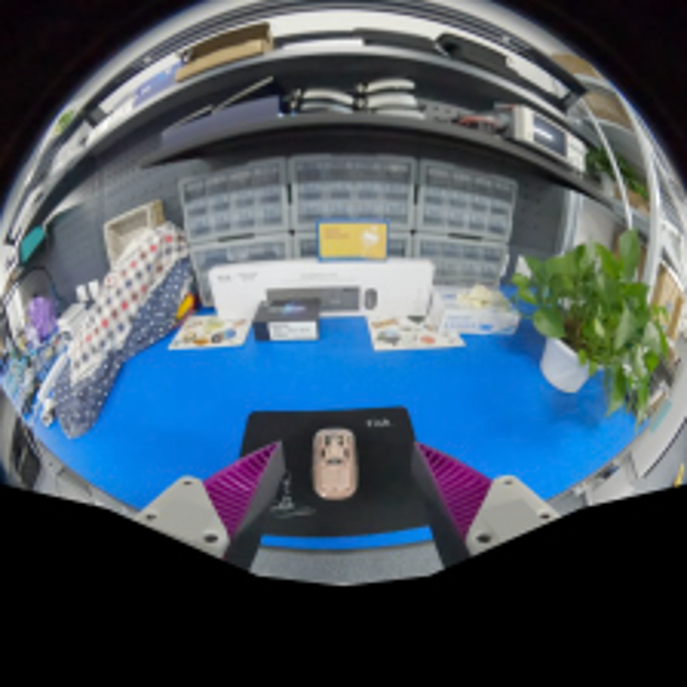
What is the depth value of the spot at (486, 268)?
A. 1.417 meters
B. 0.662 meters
B. 0.662 meters
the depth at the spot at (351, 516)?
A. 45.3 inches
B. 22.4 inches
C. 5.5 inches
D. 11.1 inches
D. 11.1 inches
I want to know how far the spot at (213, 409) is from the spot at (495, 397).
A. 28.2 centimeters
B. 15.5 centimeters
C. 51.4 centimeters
C. 51.4 centimeters
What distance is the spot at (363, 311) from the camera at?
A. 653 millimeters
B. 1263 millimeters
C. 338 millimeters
A. 653 millimeters
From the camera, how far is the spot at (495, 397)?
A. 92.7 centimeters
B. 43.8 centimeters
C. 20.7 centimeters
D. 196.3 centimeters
B. 43.8 centimeters
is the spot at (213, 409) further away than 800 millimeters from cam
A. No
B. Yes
A. No
